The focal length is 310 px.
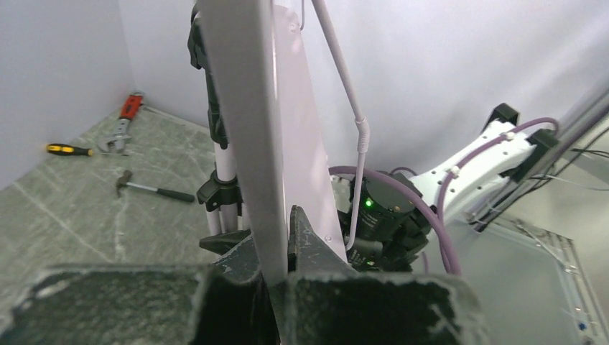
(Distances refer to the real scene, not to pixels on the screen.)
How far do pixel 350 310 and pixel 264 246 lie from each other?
42mm

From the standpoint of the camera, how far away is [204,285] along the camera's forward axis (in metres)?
0.034

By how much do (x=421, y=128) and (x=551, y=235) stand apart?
1.714 feet

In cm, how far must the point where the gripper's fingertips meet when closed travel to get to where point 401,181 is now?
21.5

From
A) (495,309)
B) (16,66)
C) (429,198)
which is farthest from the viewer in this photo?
(495,309)

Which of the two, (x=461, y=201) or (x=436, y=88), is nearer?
(x=461, y=201)

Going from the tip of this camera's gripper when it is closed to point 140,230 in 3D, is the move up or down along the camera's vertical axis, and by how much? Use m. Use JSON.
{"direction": "down", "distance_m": 0.093}

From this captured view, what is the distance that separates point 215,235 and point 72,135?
1.937 ft

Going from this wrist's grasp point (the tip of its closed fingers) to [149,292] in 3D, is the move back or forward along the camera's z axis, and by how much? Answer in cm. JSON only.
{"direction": "back", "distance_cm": 11.7}

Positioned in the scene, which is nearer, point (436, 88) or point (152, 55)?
point (436, 88)

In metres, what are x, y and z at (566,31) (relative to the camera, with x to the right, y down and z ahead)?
(0.448, -0.243, 0.524)

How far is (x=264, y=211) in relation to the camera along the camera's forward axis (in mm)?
65

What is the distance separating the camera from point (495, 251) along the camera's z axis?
0.769m

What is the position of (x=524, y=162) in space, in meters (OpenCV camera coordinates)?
(0.316, -0.017, 0.439)

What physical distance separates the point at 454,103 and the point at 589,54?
0.221 metres

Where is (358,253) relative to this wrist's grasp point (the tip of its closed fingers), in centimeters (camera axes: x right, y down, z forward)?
(6.9, 7.3, 20.6)

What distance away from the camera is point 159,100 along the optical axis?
0.887 metres

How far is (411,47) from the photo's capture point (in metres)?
0.604

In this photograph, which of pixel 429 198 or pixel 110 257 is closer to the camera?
pixel 429 198

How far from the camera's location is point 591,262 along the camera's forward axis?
843mm

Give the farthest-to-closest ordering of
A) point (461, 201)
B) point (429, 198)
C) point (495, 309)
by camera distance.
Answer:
point (495, 309)
point (461, 201)
point (429, 198)

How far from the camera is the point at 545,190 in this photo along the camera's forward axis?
812 mm

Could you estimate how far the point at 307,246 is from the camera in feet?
0.306

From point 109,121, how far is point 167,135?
15.3cm

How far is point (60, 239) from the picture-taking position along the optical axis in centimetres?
56.5

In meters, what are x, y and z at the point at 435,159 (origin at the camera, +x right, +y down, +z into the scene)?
(0.322, -0.035, 0.754)

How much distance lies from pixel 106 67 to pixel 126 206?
1.213 ft
